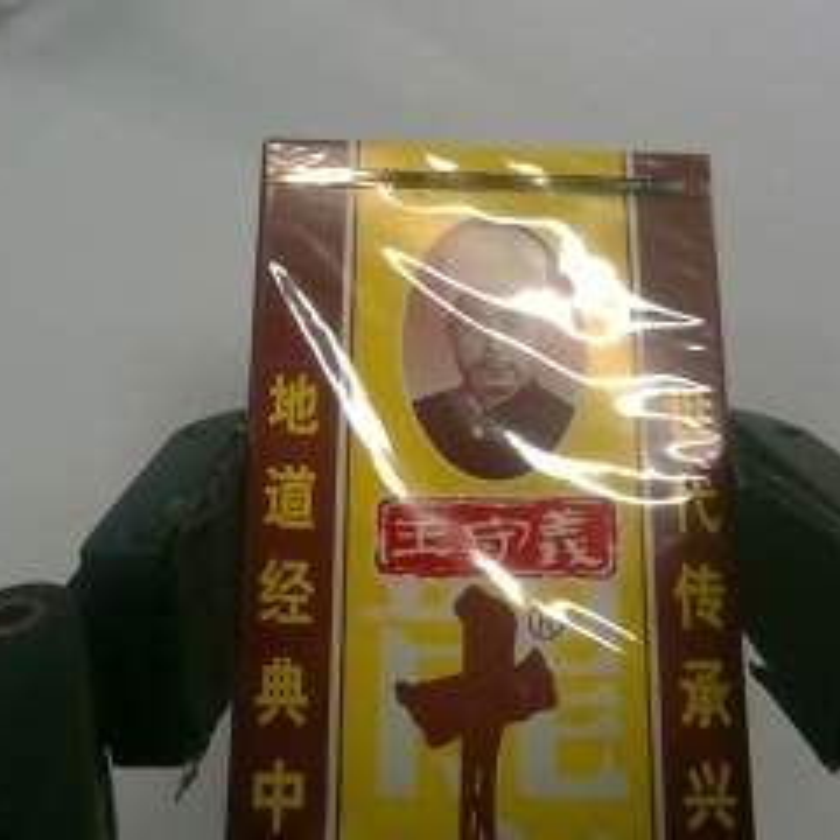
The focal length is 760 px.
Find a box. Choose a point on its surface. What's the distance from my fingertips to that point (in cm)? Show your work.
Where the fingertips would meet: pixel (475, 463), depth ≈ 11.2 cm
Box: pixel (488, 509), depth ≈ 8.5 cm
Forward = object depth - fingertip depth = 8.5 - 11.2 = -2.7 cm
Right of the fingertips ≈ -0.1 cm
Down from the fingertips ≈ 0.3 cm
Total distance = sqrt(forward^2 + right^2 + down^2) = sqrt((-2.7)^2 + (-0.1)^2 + 0.3^2) = 2.7 cm
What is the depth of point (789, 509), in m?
0.076
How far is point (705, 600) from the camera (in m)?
0.083
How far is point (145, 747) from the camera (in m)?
0.070
